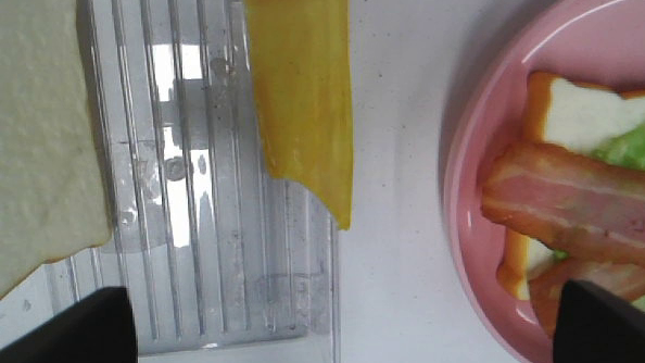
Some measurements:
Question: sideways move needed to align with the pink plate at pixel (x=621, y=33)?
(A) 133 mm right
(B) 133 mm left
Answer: (A) 133 mm right

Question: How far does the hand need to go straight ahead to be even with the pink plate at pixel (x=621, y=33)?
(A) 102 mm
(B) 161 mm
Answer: (B) 161 mm

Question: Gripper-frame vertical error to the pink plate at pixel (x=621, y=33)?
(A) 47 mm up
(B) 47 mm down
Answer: (A) 47 mm up

